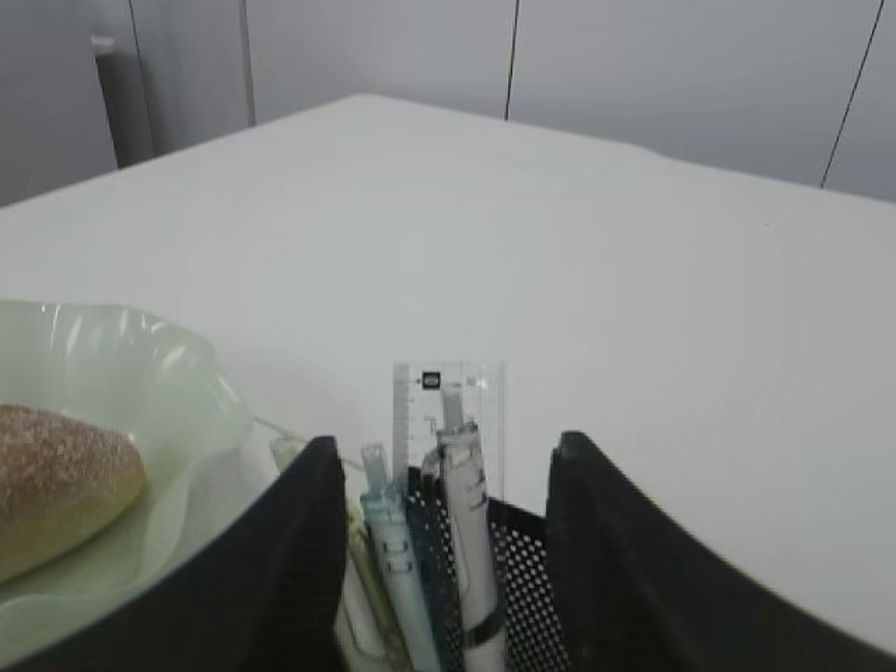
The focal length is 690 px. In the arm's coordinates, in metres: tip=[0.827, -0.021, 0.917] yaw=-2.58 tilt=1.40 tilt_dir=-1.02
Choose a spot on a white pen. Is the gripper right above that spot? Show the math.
White pen: pixel (469, 538)
Going straight down, the gripper lands at: (425, 645)
Gap right in the image ≈ 0.010 m
Gap up in the image ≈ 0.017 m
Image right, in the arm's axes = (cos(yaw), sin(yaw)) = (cos(-2.58), sin(-2.58)) = (-0.846, -0.533)
Image up, in the arm's axes = (-sin(yaw), cos(yaw)) = (0.533, -0.846)
Move = gap right × image right + gap up × image up = 0.010 × (-0.846, -0.533) + 0.017 × (0.533, -0.846) = (0.001, -0.020) m
New position = tip + move = (0.827, -0.021) + (0.001, -0.020) = (0.828, -0.041) m
Length of the move = √(0.001² + (-0.020)²) = 0.02002 m
Lined up (within 0.02 m)? 0.02002 ≥ 0.02, so no
